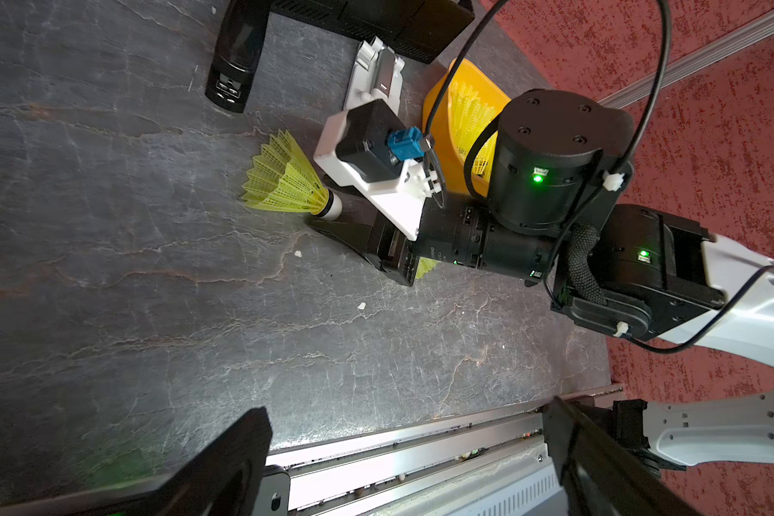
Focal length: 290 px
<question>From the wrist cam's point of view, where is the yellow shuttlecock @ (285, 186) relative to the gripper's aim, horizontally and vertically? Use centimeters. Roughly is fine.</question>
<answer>Correction is 9 centimeters to the left and 3 centimeters up.</answer>
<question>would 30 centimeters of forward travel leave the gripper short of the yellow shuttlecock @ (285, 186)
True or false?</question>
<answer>false</answer>
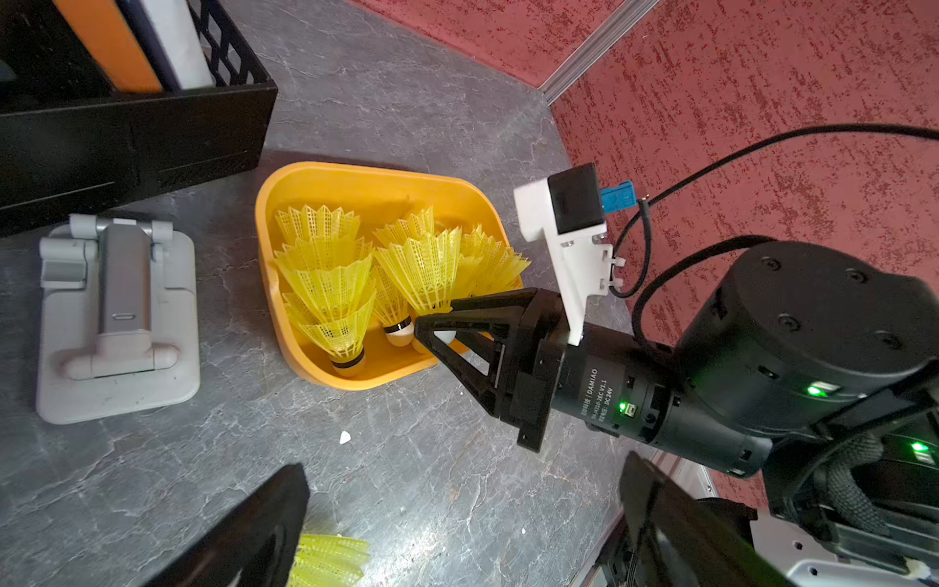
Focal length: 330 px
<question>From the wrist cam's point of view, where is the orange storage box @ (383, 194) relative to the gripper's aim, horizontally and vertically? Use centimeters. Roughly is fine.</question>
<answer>Correction is 8 centimeters to the left and 2 centimeters up.</answer>
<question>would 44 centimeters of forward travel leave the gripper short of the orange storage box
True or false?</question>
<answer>false</answer>
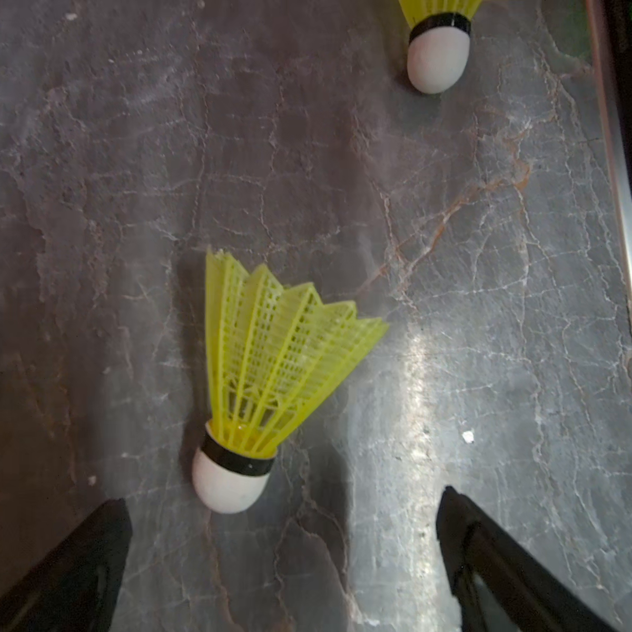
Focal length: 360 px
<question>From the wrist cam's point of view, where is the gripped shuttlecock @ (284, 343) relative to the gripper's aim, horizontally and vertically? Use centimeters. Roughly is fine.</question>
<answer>Correction is 0 centimeters to the left and 4 centimeters up.</answer>
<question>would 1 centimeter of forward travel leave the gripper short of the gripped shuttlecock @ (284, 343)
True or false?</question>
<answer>true</answer>
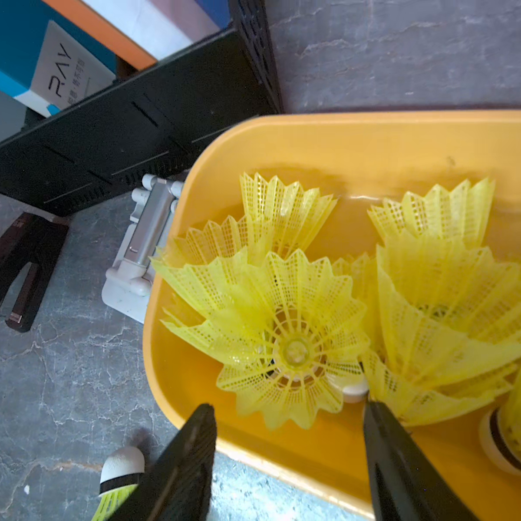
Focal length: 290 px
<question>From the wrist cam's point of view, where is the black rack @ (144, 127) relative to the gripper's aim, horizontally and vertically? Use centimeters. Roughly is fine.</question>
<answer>Correction is 11 centimeters to the left and 7 centimeters up.</answer>
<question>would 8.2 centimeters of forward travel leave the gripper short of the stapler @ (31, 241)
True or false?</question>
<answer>true</answer>
